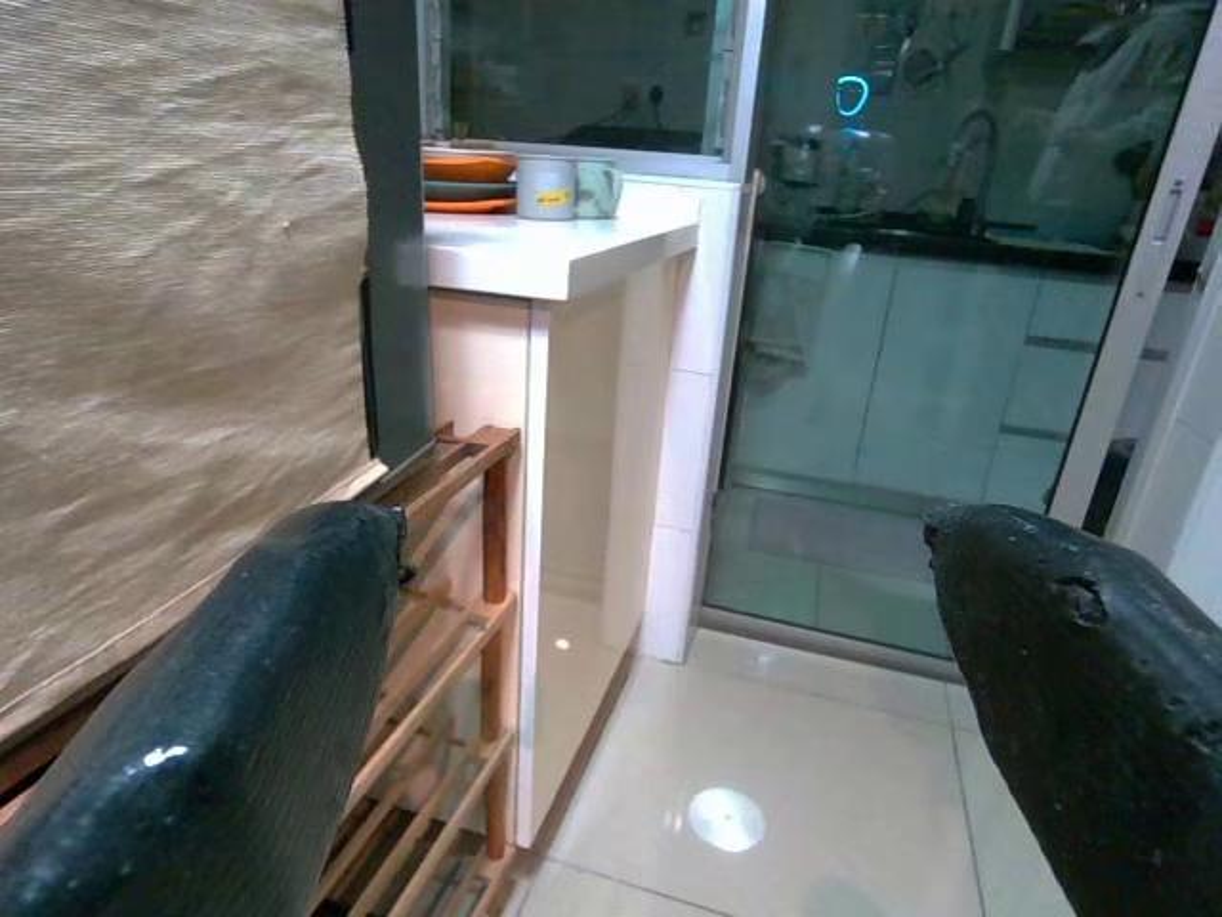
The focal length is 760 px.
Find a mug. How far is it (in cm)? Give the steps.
Location: (545, 176)
Edges: (518, 188), (575, 188)
Size in the image = 575 - 518 = 57 px
Actual size ≈ 7.3 cm
Distance = focal length × actual size / size in the image = 760 × 7.3 / 57 = 97.3 cm
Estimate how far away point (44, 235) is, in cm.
28.0
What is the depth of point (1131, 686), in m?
0.064
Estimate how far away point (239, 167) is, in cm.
35.9
